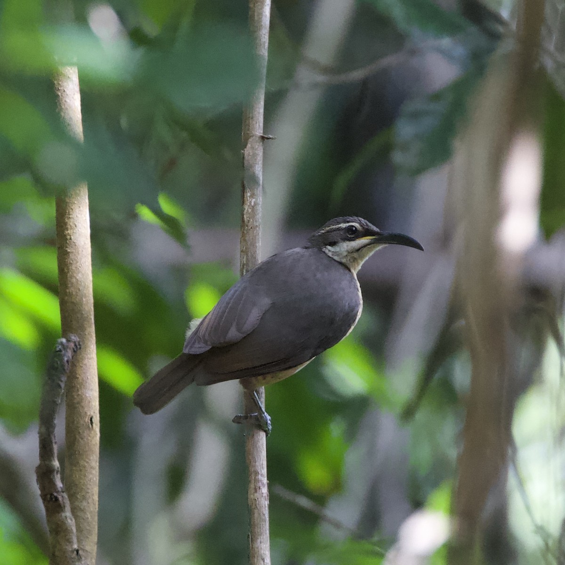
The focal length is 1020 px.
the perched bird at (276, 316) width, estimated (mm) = 81
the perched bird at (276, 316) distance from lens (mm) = 783
